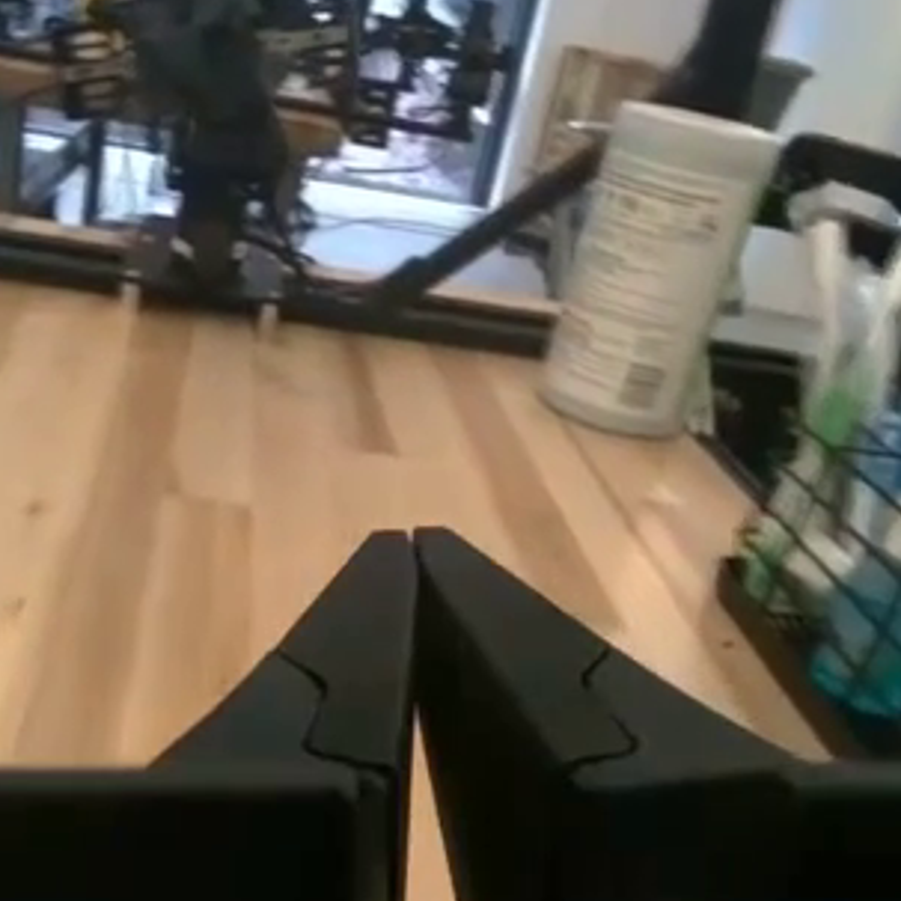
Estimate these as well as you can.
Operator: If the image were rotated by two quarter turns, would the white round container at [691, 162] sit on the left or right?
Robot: Left
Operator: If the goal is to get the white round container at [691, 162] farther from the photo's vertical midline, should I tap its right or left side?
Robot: Left
